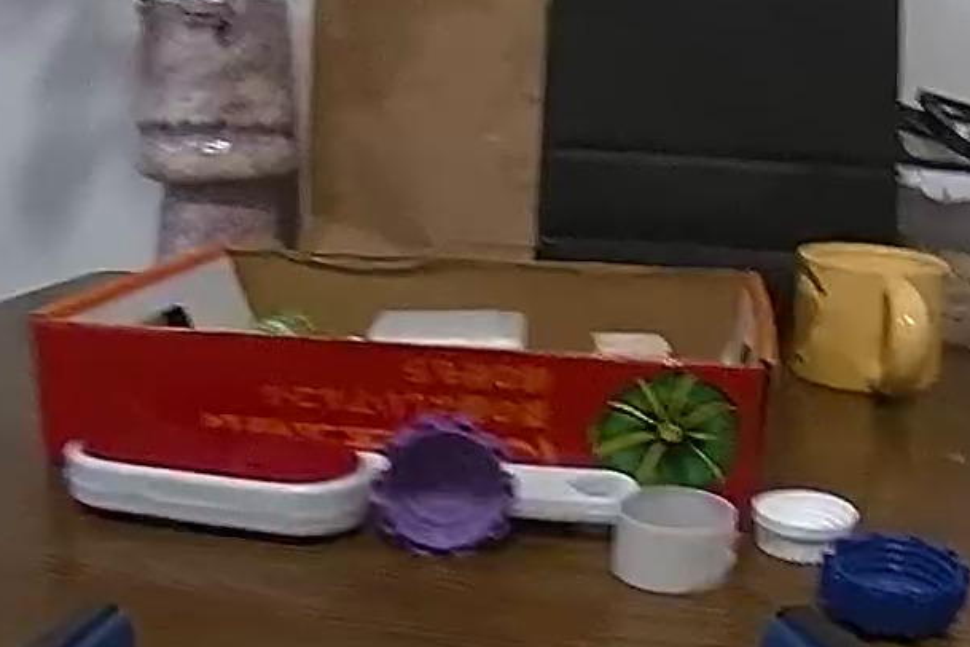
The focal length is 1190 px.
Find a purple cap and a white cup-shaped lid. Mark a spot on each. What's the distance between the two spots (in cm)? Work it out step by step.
Purple cap: at (443, 486), depth ≈ 45.2 cm
White cup-shaped lid: at (674, 537), depth ≈ 41.6 cm
Difference across the image ≈ 8.4 cm
Depth difference = 45.2 − 41.6 = 3.6 cm
Total distance = √(difference across the image² + depth difference²) = √(8.4² + 3.6²) = 9.1 cm
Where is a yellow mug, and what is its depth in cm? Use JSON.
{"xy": [873, 319], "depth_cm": 67.1}
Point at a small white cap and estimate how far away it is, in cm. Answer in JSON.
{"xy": [805, 521], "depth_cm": 44.7}
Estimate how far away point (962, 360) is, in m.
0.763
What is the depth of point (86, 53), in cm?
107.2
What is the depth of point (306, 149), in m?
0.981
